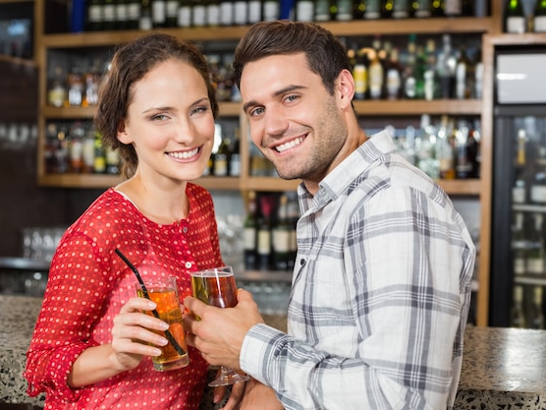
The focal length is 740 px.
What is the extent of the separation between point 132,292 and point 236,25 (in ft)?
9.98

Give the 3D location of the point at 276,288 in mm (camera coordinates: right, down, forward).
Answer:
(19, 452, 3998)

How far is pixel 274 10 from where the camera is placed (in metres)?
4.21

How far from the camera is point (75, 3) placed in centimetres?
462

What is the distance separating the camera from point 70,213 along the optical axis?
4.99 metres

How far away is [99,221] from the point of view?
1.43 m

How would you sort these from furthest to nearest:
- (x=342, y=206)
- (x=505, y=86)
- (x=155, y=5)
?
(x=155, y=5), (x=505, y=86), (x=342, y=206)

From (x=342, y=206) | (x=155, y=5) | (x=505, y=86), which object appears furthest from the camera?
(x=155, y=5)

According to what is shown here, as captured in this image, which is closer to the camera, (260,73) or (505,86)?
(260,73)

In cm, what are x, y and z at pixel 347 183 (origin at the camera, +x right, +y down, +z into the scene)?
(13, -4, 128)

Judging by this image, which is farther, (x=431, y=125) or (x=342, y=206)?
(x=431, y=125)

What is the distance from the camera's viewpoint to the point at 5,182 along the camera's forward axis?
14.7ft

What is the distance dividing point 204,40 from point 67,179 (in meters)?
1.22

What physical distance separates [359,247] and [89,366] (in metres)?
0.56

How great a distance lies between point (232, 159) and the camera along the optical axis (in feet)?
14.1

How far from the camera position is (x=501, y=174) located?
12.5 ft

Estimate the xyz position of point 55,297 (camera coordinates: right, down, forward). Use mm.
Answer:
(-404, 171, 1371)

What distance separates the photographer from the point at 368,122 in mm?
4352

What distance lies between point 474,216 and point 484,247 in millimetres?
506

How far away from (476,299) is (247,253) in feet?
4.18

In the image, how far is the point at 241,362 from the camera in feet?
4.06

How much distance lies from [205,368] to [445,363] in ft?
2.04
